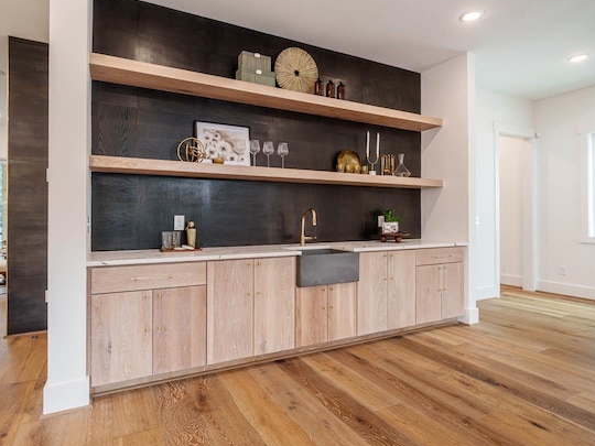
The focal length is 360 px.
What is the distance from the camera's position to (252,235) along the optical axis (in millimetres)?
3175

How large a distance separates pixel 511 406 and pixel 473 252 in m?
1.95

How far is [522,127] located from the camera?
5.33 metres

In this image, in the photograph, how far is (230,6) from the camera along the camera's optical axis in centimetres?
278

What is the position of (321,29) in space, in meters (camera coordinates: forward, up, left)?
(3.17, 1.74, -0.21)

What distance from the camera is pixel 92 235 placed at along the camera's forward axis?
2513 mm

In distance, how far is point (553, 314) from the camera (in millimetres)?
4181

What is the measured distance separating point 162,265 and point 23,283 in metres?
1.98

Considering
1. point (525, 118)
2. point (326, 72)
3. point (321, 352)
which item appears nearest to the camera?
point (321, 352)

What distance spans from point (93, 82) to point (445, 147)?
344 cm

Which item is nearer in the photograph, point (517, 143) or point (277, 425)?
point (277, 425)

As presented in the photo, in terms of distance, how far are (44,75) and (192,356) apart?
3.07m

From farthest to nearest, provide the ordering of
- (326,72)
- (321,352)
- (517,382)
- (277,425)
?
(326,72) → (321,352) → (517,382) → (277,425)

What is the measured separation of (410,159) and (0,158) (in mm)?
6702

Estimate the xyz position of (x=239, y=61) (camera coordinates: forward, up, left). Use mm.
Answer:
(2930, 1354, 487)

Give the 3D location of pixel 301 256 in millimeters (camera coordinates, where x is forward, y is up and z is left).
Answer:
(2754, -254, -25)

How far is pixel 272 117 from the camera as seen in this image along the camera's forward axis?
10.7 feet

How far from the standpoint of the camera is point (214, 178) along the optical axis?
2977 mm

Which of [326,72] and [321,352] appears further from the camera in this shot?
[326,72]

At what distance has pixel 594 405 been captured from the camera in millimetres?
2171

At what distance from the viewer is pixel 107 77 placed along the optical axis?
248 centimetres

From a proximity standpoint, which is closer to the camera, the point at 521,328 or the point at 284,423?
the point at 284,423

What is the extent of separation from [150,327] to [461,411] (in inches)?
75.4
